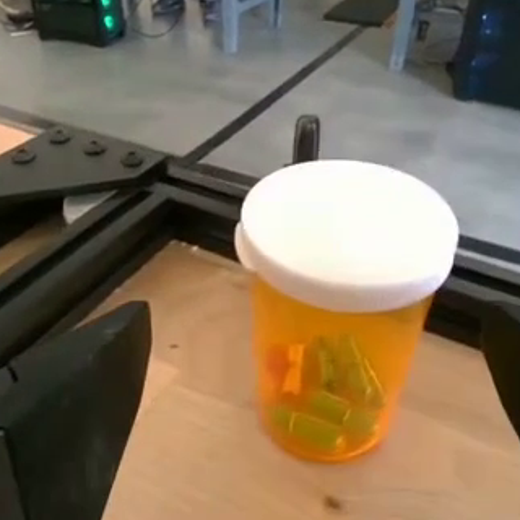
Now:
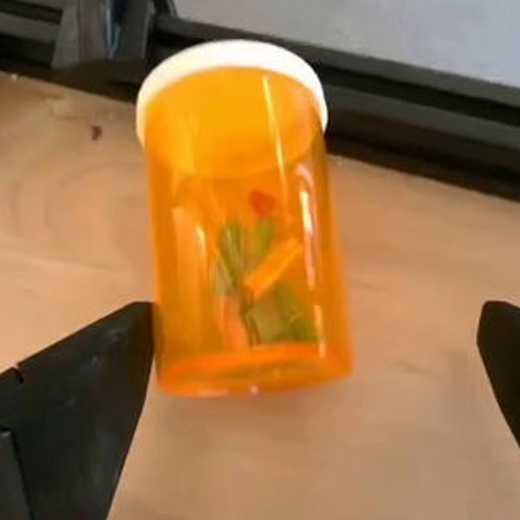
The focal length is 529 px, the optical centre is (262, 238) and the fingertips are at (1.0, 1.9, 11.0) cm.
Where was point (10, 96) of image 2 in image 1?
[189, 262]
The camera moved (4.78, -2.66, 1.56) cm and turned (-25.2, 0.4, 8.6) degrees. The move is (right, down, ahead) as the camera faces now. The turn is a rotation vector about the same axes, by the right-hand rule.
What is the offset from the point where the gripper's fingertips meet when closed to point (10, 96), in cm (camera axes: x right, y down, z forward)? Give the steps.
Same point in image 1: (189, 262)
Lens distortion: small
With the camera's turn undone = (189, 262) rotated by (25.2, -0.4, -8.6) degrees = (166, 31)
Parallax in x = 166 - 10 = 156 px
Pixels from centre = 166 - 262 = -96 px
Depth = (focal length × move right - pixels from centre × move ahead) / parallax = (529 × 4.78 - (-96) × 1.56) / 156 = (2528.62 - (-149.76)) / 156 = 2678.38 / 156 = 17.2 cm
Right of the camera = (x - centre x) × depth / focal length = (10 - 262) × 17.2 / 529 = -8.2 cm
Down from the camera = (y - centre y) × depth / focal length = (96 - 238) × 17.2 / 529 = -4.6 cm
From the fingertips = (right, down, depth) - fingertips = (-8.2, -4.6, 17.2) - (1.0, 1.9, 11.0) = (-9.2, -6.5, 6.2) cm
If I closed now, would that point be between the fingertips? no
